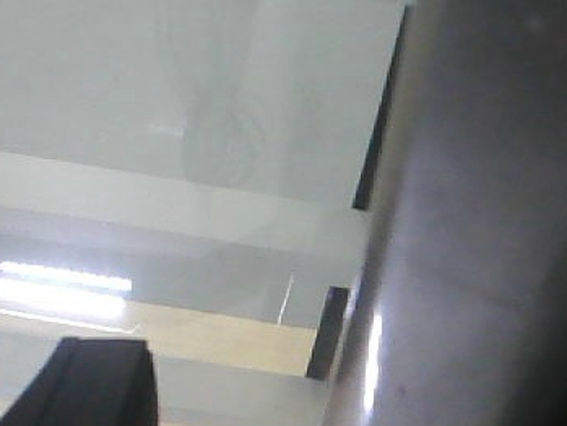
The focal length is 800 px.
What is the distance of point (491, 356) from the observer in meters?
0.076

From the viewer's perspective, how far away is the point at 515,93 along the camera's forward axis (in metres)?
0.061

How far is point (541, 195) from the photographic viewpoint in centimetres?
6.5

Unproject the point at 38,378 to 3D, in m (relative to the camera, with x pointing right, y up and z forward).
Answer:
(-0.028, -0.019, 0.096)

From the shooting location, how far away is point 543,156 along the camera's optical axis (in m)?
0.063

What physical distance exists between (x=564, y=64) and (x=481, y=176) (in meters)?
0.012

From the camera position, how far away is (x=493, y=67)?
0.197ft

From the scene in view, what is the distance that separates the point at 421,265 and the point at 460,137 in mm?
14

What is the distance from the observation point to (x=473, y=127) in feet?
0.209

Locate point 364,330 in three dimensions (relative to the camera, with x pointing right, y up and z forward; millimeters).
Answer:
(8, -12, 81)

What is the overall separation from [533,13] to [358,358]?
41 mm

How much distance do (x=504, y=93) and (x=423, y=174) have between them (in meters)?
0.010

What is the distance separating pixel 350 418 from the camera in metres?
0.087

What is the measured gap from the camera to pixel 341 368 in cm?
8.9

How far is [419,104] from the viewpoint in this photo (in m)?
0.065

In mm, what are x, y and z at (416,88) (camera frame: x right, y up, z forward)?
(11, 10, 65)

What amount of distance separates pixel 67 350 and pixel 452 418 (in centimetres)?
4.7
